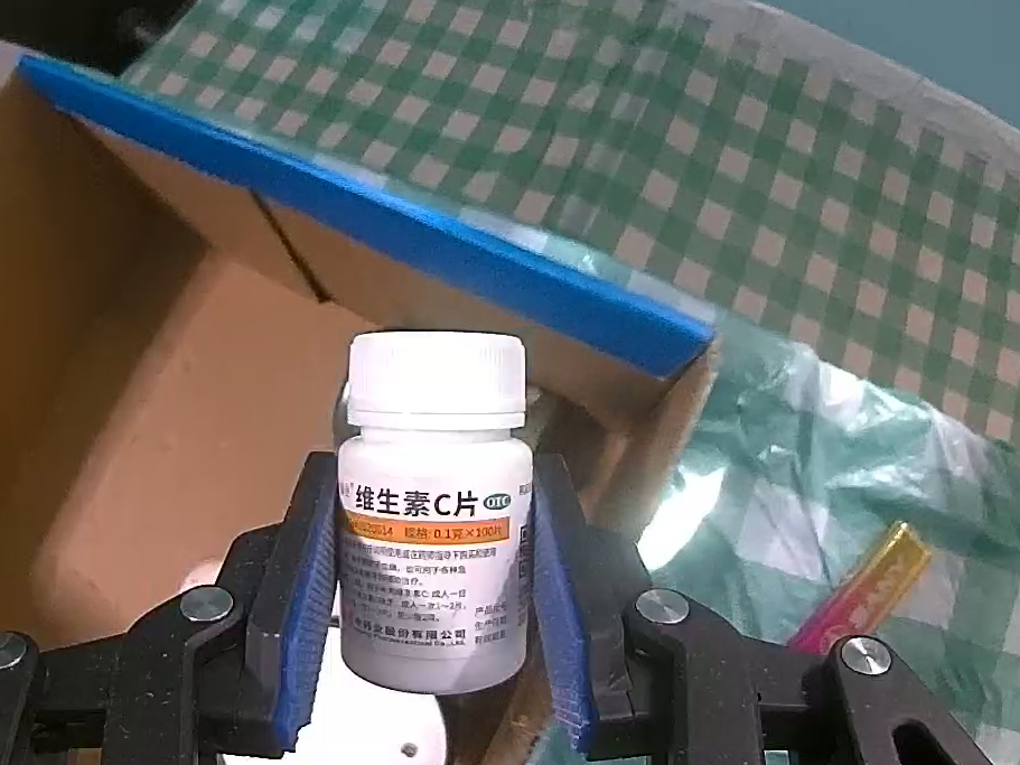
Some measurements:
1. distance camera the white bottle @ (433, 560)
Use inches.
~3.9in
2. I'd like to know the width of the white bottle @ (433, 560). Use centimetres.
~2.9cm
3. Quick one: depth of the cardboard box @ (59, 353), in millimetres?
~257mm
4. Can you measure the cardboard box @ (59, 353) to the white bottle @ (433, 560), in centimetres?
~22.2cm
